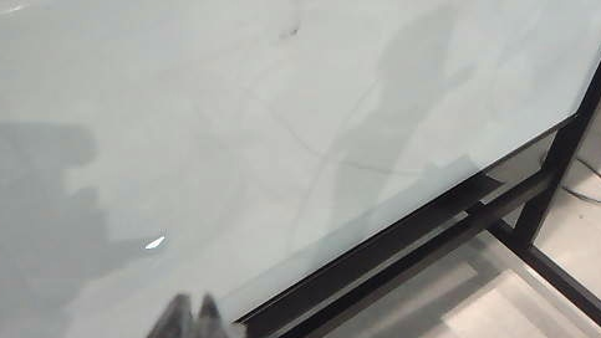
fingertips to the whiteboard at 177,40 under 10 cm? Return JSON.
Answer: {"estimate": false}
